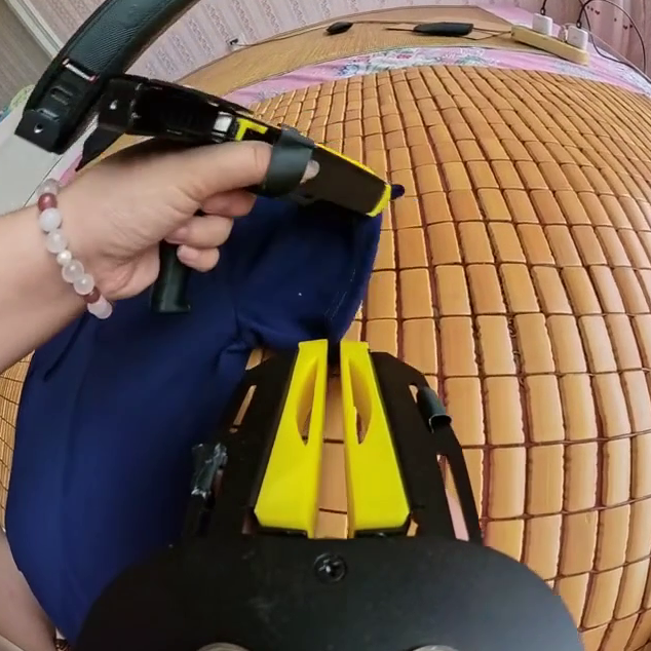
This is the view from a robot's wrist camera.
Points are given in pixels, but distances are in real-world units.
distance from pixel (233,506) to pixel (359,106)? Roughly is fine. 16 in
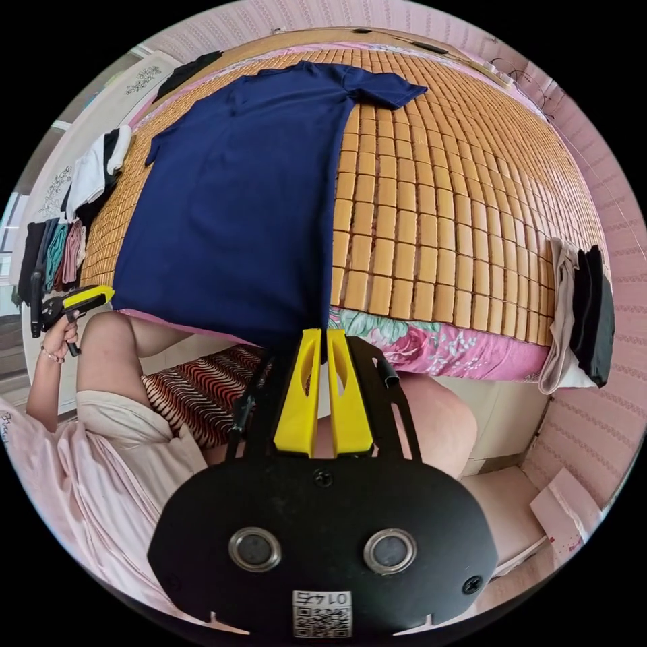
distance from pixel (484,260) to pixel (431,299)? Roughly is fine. 3 in
